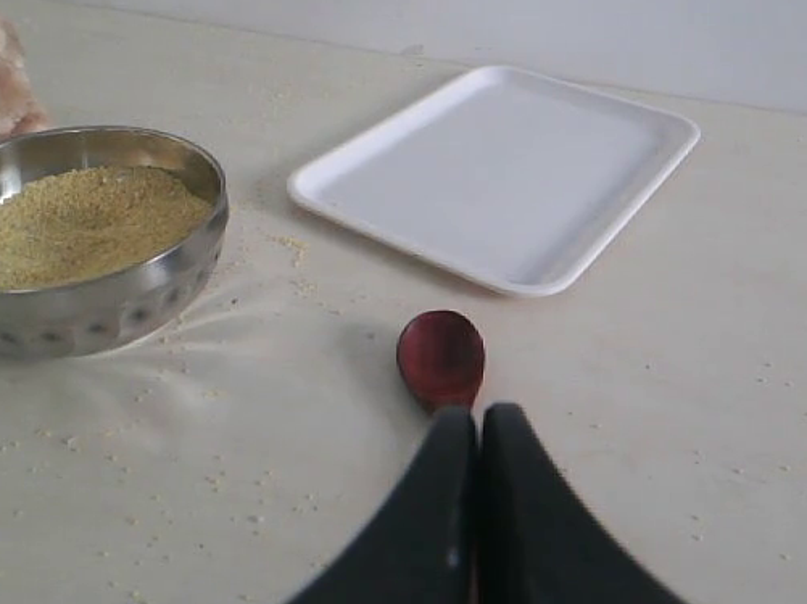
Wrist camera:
If the gripper were to line up with the tray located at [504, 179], would it shift left or right?
=> right
does the gripper need to shift left to line up with the spoon
(Y/N)
=> Y
how far ahead along the gripper direction is the spoon
=> 23.2 cm
Would you say the metal bowl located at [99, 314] is left or right of the gripper?
=> left
how far do the fingers have to go forward to get to the metal bowl
=> 20.0 cm
How much distance separates the camera from the tray?
=> 53.2 cm
